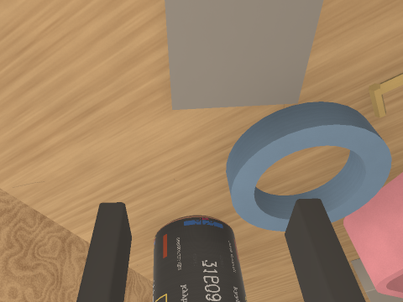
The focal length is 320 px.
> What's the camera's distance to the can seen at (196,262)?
23.6 cm, roughly.
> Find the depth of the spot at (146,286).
It's about 84.6 cm away.
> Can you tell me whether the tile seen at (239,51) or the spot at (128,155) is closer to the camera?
The tile seen at (239,51) is closest.
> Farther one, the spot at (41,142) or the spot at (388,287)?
The spot at (388,287).
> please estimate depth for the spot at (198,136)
The camera is 21.4 cm from the spot at (198,136).
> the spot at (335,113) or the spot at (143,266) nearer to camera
The spot at (335,113) is nearer.
